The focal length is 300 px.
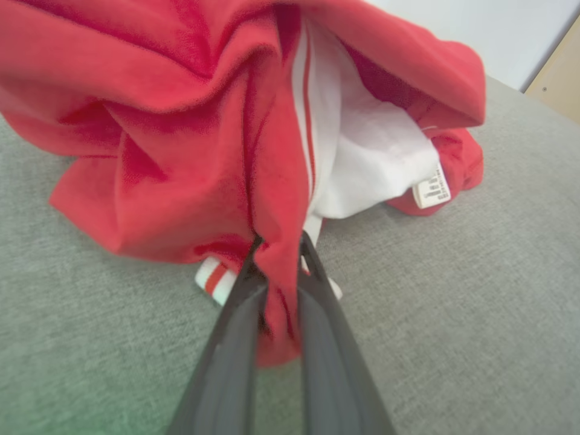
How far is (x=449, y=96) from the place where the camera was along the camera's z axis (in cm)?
10.2

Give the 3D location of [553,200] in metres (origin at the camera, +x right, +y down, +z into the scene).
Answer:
(0.189, -0.012, 0.210)

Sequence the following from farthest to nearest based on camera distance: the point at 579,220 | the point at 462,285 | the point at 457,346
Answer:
the point at 579,220 > the point at 462,285 > the point at 457,346

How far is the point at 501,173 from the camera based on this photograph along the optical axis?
213 millimetres

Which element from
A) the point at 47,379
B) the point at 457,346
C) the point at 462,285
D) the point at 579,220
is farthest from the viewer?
the point at 579,220

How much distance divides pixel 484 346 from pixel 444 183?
0.07 m

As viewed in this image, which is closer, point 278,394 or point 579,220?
point 278,394

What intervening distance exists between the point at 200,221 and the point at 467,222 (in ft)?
0.48

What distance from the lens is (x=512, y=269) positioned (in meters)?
0.15

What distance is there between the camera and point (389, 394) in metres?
0.09

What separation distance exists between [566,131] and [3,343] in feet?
1.66

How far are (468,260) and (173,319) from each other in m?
0.14

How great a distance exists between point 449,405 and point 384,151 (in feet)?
0.30

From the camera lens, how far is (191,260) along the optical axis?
0.321 ft

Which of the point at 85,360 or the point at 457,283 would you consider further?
the point at 457,283

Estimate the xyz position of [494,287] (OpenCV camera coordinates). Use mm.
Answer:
(95, 33, 135)

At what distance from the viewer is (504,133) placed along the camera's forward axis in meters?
0.27

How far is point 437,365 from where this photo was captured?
10.2cm

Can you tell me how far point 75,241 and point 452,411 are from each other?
0.14m

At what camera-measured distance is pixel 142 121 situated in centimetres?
7.9

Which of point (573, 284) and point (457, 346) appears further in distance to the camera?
point (573, 284)

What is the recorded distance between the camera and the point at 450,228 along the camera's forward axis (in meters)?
0.15

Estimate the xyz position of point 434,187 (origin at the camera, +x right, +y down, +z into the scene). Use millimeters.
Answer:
(66, -14, 136)
